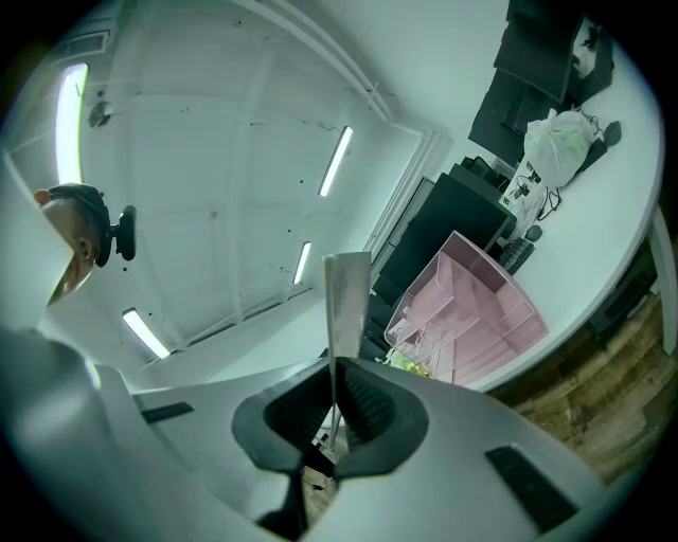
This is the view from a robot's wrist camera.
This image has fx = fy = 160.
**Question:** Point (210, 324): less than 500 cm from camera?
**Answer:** Yep

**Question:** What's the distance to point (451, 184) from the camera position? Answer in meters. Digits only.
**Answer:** 0.464

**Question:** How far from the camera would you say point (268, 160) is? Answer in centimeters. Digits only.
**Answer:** 178.1

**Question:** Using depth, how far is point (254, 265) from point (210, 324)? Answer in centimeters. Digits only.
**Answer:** 153.8

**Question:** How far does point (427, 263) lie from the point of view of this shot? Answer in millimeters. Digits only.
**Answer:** 609

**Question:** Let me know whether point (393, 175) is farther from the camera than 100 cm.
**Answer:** Yep

